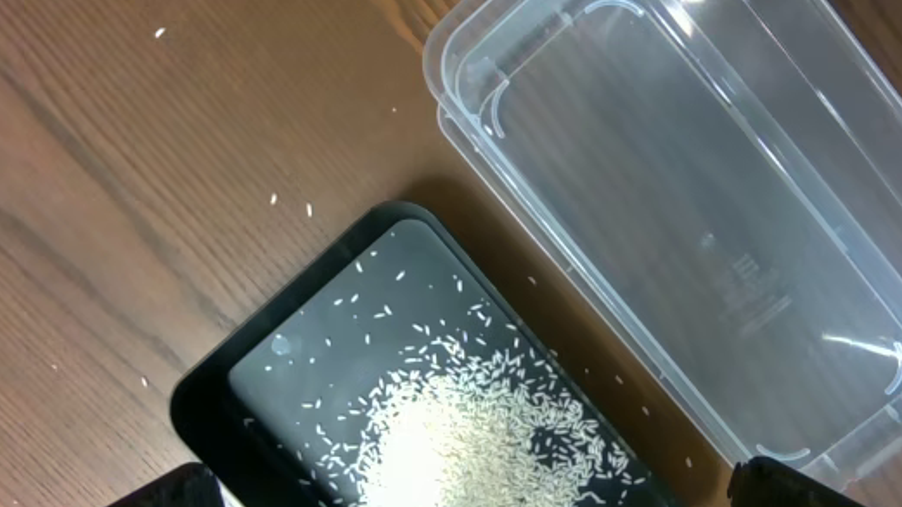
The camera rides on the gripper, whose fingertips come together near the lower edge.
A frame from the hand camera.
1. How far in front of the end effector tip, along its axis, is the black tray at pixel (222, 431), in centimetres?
20 cm in the pointing direction.
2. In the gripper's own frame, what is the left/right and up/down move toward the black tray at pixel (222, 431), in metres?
You'd move 0.15 m to the left and 0.15 m down.
